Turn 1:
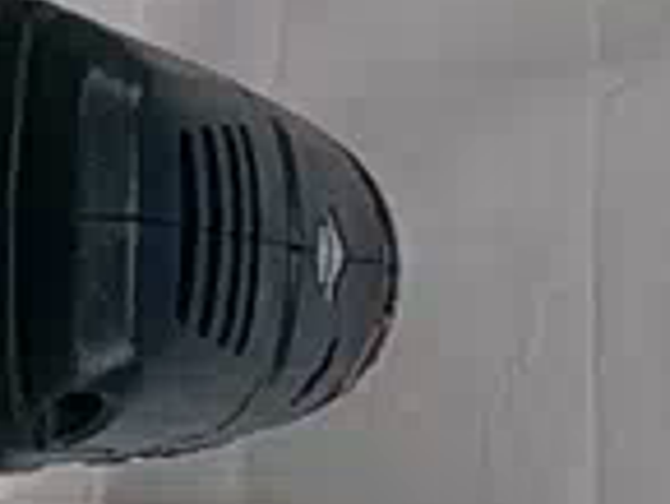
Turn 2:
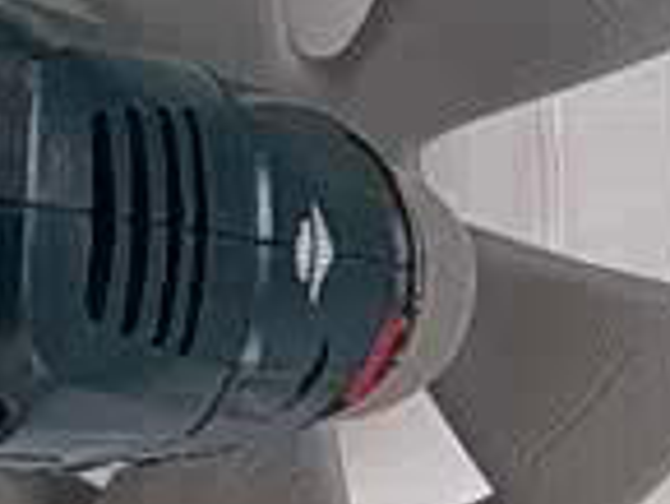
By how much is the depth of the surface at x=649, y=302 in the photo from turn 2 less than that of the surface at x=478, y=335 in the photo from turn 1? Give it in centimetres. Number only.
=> 55.8
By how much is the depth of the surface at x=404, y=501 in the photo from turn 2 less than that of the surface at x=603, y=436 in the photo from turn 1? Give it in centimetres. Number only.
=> 42.2
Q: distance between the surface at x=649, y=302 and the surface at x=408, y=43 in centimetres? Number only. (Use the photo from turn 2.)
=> 9.8
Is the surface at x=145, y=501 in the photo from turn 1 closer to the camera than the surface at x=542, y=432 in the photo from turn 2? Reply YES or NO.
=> NO
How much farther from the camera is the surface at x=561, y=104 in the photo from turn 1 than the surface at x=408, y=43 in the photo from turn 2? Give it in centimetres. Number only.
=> 61.6
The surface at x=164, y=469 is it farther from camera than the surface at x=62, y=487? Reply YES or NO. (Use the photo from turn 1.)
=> YES
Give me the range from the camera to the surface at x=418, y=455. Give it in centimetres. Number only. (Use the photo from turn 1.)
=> 82.3
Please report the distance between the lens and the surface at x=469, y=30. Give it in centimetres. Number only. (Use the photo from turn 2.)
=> 26.7
